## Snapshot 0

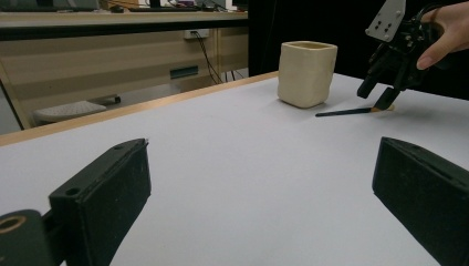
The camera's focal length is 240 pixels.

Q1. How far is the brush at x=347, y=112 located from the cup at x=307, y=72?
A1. 10.4cm

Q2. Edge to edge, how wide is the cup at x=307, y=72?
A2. 9.9cm

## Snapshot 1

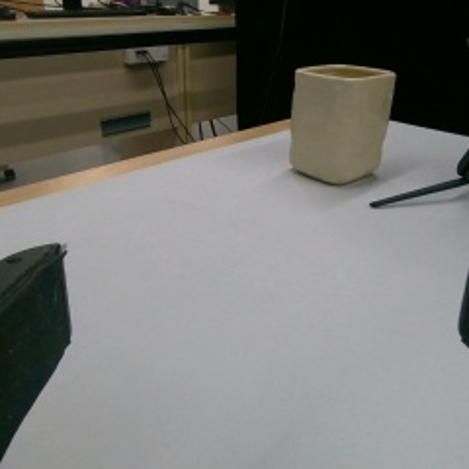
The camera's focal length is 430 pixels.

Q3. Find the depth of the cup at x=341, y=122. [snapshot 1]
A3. 40.6cm

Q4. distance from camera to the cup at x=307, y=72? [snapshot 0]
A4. 40.9cm

